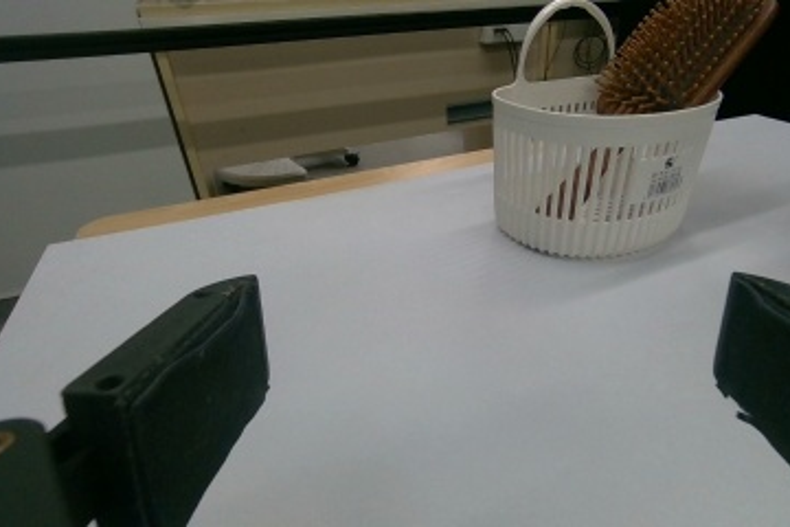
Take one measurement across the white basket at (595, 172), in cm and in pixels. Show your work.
Actual size: about 13.9 cm
Opposite edges: (495, 103), (696, 168)
Apparent size = sqrt((696 - 495)^2 + (168 - 103)^2) = 211 px
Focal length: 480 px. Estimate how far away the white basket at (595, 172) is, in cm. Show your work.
Depth = focal length * actual size / apparent size = 480 * 13.9 / 211 = 31.6 cm
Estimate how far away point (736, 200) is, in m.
0.406
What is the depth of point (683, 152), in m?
0.297
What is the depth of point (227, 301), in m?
0.078
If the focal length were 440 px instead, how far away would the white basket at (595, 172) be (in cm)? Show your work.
Depth = focal length * actual size / apparent size = 440 * 13.9 / 211 = 29.0 cm
